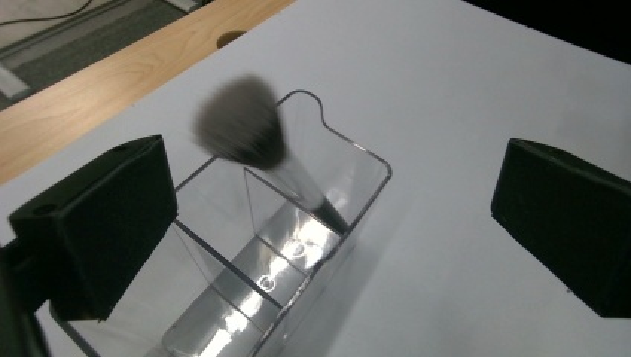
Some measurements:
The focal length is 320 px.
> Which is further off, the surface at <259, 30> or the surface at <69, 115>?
The surface at <259, 30>.
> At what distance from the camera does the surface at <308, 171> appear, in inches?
~7.6 inches.
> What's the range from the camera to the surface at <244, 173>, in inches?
~6.1 inches.
